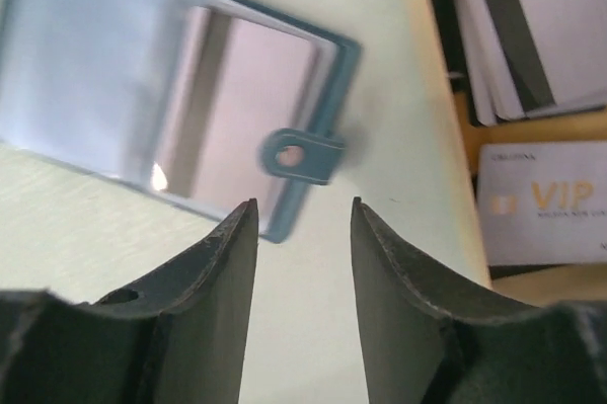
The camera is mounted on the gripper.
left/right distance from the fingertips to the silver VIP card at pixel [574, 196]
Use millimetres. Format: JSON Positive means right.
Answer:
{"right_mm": 118}
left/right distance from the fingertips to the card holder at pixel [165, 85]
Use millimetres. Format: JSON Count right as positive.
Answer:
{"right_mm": -62}
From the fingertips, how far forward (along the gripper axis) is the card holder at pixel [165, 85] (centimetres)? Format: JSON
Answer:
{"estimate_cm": 6.8}
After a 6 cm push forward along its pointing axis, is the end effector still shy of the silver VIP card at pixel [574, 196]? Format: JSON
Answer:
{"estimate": false}
